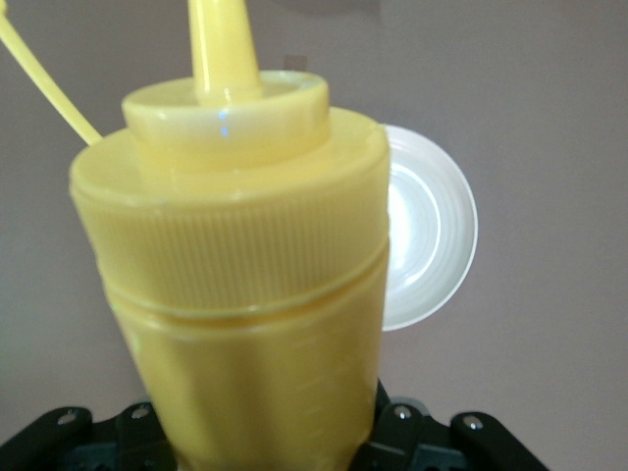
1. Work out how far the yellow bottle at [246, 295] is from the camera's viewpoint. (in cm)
5.3
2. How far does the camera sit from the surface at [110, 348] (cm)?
43.8
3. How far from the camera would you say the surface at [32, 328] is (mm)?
449
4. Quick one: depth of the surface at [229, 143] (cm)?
7.0
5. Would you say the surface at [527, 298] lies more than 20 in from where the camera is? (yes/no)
no
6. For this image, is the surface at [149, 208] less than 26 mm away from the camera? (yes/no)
no
